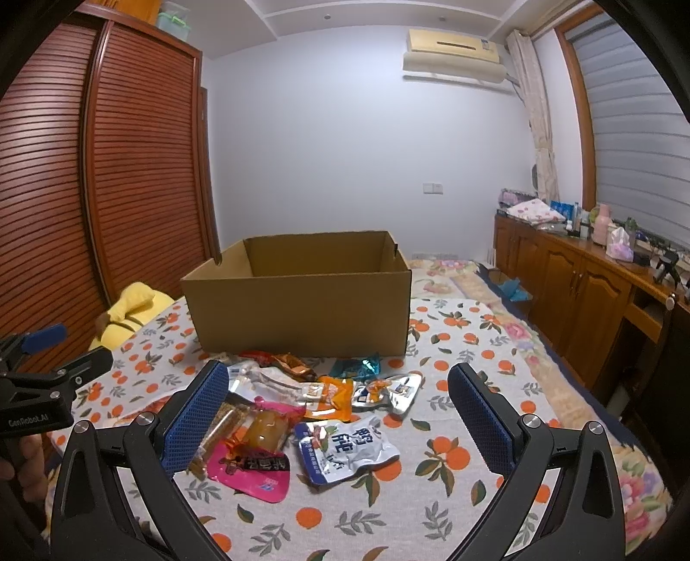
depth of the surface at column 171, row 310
~20.3 inches
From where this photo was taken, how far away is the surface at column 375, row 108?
~70.3 inches
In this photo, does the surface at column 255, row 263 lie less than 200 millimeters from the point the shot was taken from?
no
